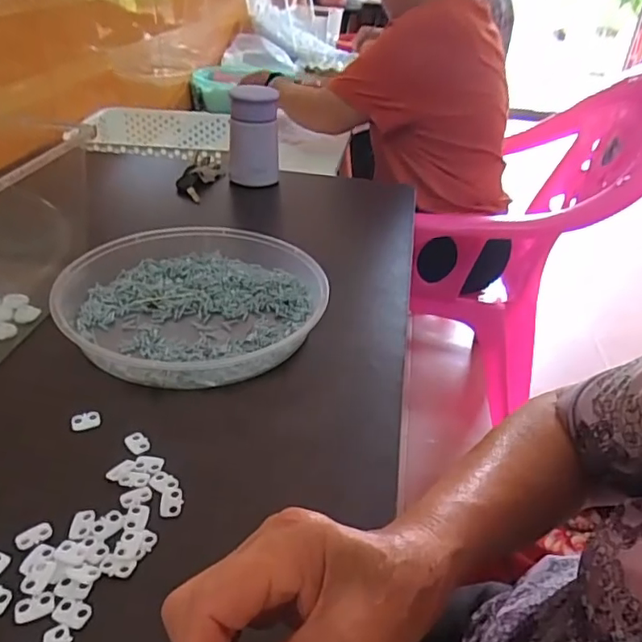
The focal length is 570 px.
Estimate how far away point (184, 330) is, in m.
0.493
